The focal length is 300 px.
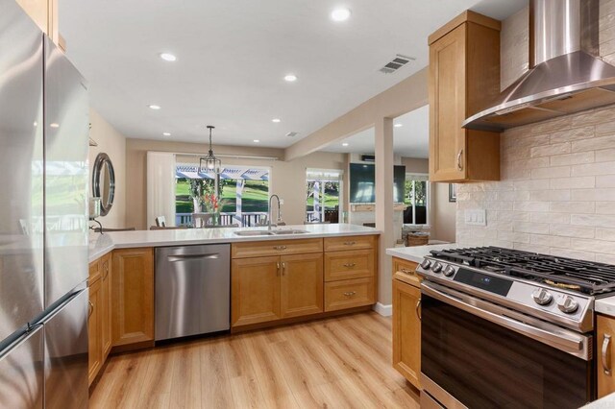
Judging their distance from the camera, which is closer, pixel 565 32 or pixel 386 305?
pixel 565 32

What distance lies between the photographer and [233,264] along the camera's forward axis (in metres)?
2.76

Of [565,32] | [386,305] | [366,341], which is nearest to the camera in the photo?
[565,32]

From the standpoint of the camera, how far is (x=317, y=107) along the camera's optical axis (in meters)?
3.98

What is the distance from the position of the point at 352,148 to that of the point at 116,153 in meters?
4.88

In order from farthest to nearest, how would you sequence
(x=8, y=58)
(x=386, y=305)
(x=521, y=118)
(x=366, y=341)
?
(x=386, y=305)
(x=366, y=341)
(x=521, y=118)
(x=8, y=58)

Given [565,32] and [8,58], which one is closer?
[8,58]

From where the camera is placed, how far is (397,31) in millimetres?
2168

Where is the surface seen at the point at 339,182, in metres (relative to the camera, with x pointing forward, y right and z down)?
(7.90, 0.86, -0.57)

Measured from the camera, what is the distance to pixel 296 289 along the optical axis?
118 inches

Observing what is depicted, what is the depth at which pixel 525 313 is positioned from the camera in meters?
1.15

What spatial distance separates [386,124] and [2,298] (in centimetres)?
333

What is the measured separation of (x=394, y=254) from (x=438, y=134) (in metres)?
0.89

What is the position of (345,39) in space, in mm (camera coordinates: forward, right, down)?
(2283, 292, -1266)

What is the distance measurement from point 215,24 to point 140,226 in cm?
527

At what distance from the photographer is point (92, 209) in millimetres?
2658

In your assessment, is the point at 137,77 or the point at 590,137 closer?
the point at 590,137

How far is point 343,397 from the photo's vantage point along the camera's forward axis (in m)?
1.88

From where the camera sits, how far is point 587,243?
5.06 ft

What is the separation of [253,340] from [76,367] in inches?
64.1

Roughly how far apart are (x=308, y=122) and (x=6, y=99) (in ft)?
13.8

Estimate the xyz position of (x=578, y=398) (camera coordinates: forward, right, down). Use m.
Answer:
(1.01, 0.92, 0.66)

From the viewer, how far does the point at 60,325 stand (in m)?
1.08
